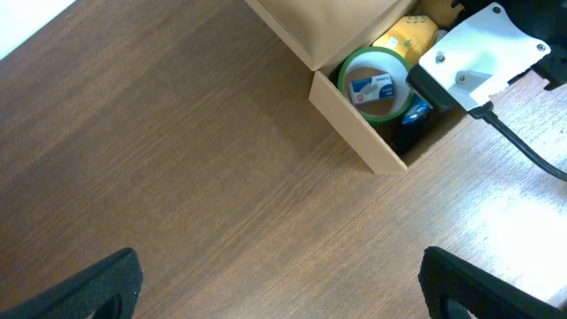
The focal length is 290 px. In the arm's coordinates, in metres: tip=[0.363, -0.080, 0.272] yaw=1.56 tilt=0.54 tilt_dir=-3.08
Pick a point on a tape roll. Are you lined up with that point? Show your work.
Tape roll: at (378, 58)
Going straight down, the gripper lands at: (293, 204)
Offset right in the image: about 0.104 m
Offset up in the image: about 0.180 m
Image right, in the arm's axes = (cos(yaw), sin(yaw)) = (cos(1.56), sin(1.56)) = (0.011, 1.000)
Image up, in the arm's axes = (-sin(yaw), cos(yaw)) = (-1.000, 0.011)
Move = offset right * image right + offset up * image up = 0.104 * (0.011, 1.000) + 0.180 * (-1.000, 0.011) = (-0.179, 0.106) m
New position = tip + move = (0.363, -0.080) + (-0.179, 0.106) = (0.184, 0.026) m
Distance to move = sqrt((-0.179)^2 + 0.106^2) = 0.208 m
Lined up (within 0.02 m)? 0.208 >= 0.02, so no
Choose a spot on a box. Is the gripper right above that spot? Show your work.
Box: at (323, 27)
Going straight down, the gripper lands at: (293, 204)
Offset right in the image: about 0.030 m
Offset up in the image: about 0.182 m
Image right, in the arm's axes = (cos(yaw), sin(yaw)) = (cos(1.56), sin(1.56)) = (0.011, 1.000)
Image up, in the arm's axes = (-sin(yaw), cos(yaw)) = (-1.000, 0.011)
Move = offset right * image right + offset up * image up = 0.030 * (0.011, 1.000) + 0.182 * (-1.000, 0.011) = (-0.182, 0.032) m
New position = tip + move = (0.363, -0.080) + (-0.182, 0.032) = (0.181, -0.048) m
Distance to move = sqrt((-0.182)^2 + 0.032^2) = 0.185 m
Lined up (within 0.02 m)? 0.185 >= 0.02, so no
